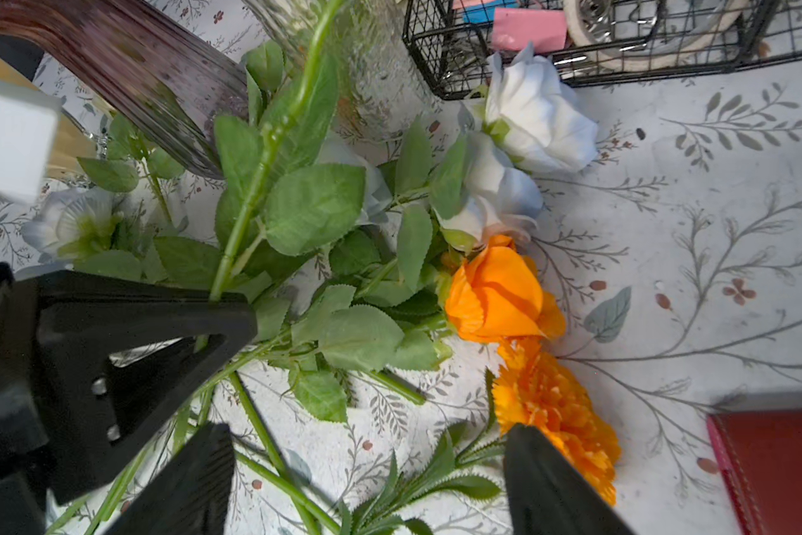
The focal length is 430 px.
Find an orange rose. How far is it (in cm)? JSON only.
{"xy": [498, 303], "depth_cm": 21.5}
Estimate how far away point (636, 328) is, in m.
0.230
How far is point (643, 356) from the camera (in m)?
0.224
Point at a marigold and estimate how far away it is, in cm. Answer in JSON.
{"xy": [540, 395], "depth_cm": 19.7}
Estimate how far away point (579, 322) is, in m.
0.242
